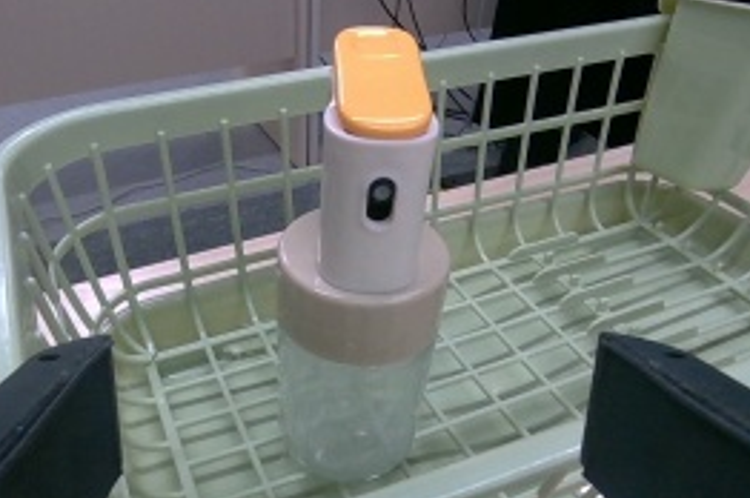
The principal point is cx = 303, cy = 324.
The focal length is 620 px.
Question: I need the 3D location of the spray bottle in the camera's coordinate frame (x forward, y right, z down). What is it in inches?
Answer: 7.4, 0.7, -0.8

